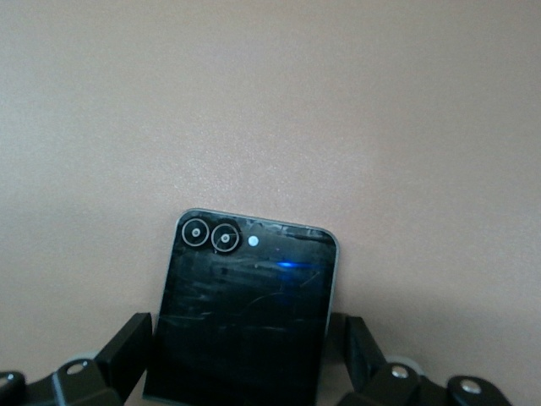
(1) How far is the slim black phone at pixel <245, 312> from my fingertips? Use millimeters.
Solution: 27 millimeters
